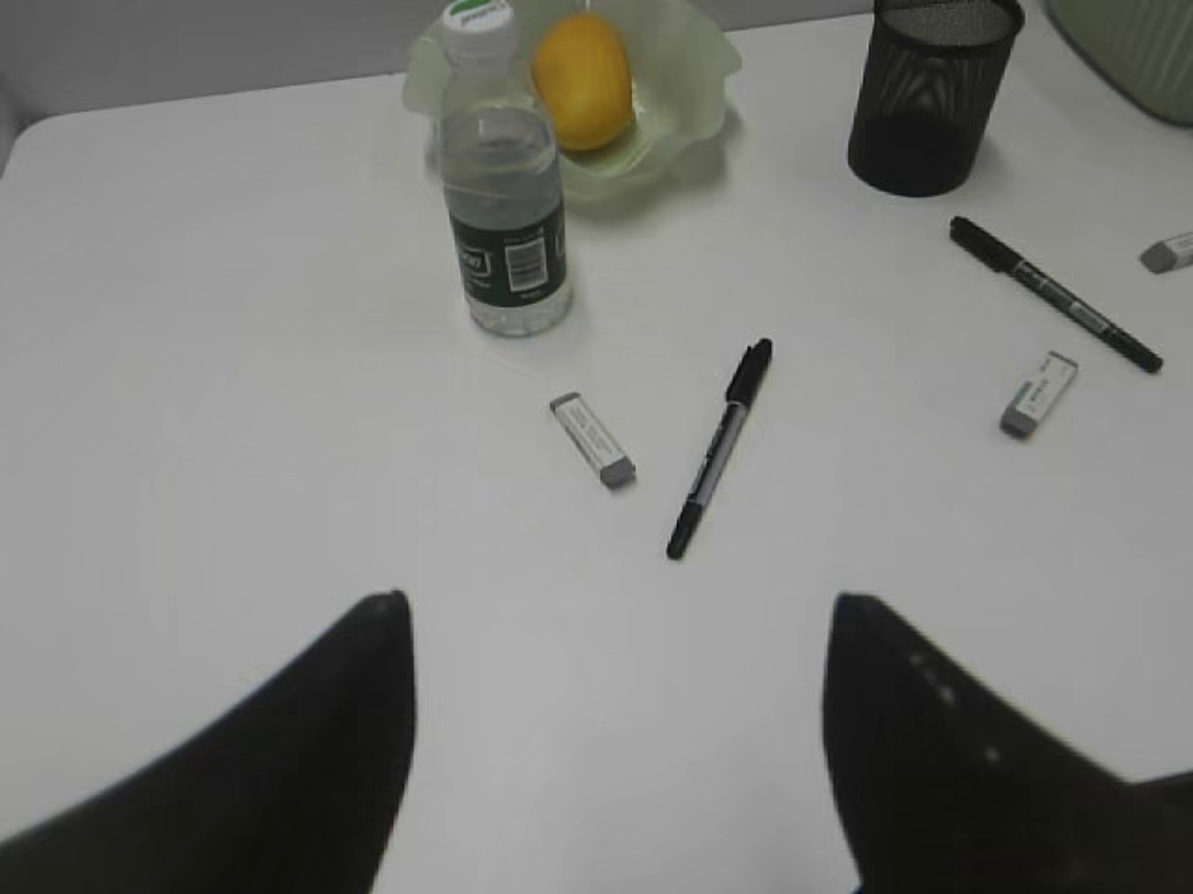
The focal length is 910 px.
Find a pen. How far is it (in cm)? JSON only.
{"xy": [966, 233], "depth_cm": 53.2}
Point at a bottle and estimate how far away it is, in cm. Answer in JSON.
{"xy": [498, 157], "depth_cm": 42.3}
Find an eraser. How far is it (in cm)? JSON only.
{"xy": [1046, 386], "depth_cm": 45.7}
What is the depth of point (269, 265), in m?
0.551
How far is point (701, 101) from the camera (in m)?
0.585
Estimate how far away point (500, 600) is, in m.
0.405
